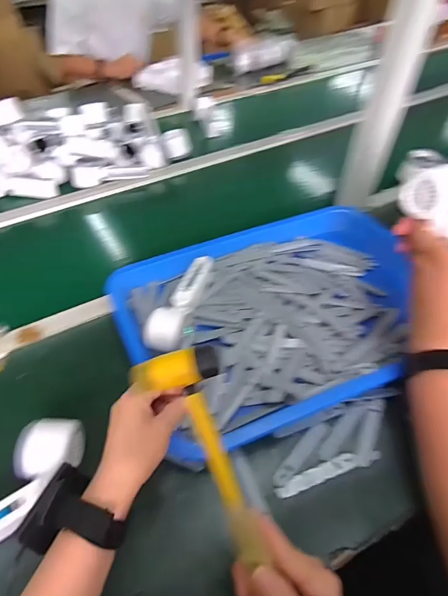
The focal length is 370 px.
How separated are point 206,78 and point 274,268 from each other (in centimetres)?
94.4

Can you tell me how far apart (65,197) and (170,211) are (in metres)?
0.31

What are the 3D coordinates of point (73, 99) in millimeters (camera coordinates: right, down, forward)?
(-579, -755, 1326)

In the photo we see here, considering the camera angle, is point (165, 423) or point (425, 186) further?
point (425, 186)

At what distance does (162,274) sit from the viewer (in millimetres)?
598

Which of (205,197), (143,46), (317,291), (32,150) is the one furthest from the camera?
(143,46)

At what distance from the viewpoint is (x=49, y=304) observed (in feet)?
4.50

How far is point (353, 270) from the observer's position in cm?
64.0

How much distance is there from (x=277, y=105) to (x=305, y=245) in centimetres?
94.9

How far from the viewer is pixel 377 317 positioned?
569 millimetres

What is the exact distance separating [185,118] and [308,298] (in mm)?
864

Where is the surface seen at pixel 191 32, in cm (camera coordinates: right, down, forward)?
(-10.2, -75.5, 104.7)

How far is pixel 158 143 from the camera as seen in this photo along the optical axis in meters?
0.87

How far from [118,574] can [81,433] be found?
141 mm

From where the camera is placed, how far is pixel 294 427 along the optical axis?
446 mm

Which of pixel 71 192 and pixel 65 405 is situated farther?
pixel 71 192

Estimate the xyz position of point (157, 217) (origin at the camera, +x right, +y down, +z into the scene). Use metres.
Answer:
(-0.197, -0.230, 1.023)

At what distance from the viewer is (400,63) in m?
0.57

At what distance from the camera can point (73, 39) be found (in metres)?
1.39

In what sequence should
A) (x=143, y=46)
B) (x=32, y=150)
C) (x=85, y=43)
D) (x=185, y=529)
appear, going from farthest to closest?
(x=143, y=46)
(x=85, y=43)
(x=32, y=150)
(x=185, y=529)

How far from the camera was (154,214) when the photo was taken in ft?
3.34

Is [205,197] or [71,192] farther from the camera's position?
[205,197]

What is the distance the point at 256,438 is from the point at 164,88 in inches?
47.41
